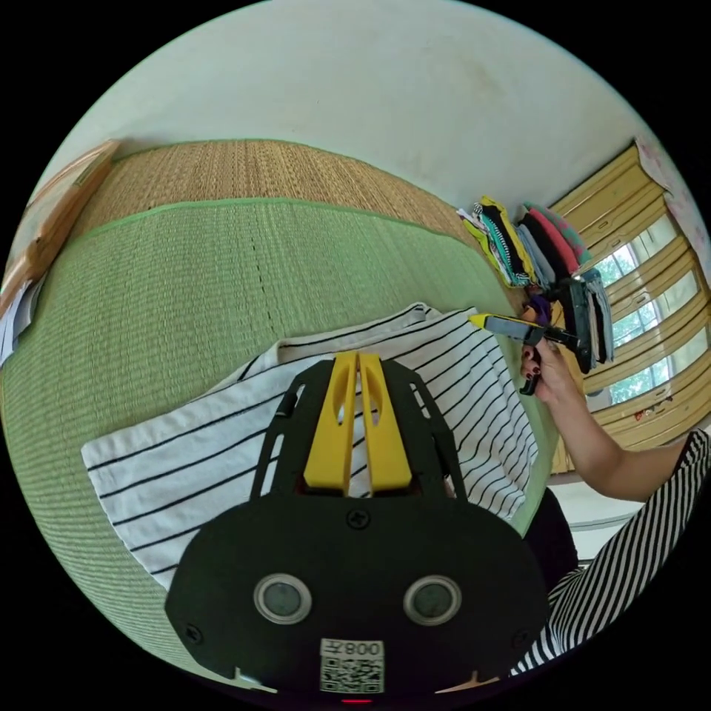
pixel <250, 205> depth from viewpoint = 241 mm
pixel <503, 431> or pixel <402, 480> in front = Pixel <402, 480>
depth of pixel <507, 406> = 361 mm
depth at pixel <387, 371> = 109 mm
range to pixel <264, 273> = 222 mm
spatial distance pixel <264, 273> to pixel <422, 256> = 343 mm
